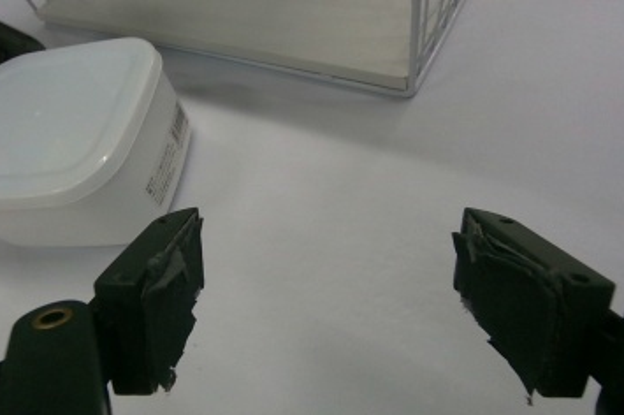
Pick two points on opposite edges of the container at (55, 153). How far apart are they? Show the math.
Actual size ≈ 11.8 cm
Edges: (58, 50), (58, 245)
Apparent size = 245 - 50 = 195 px
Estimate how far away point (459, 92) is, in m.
0.233
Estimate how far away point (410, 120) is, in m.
0.230
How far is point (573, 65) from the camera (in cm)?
22.7
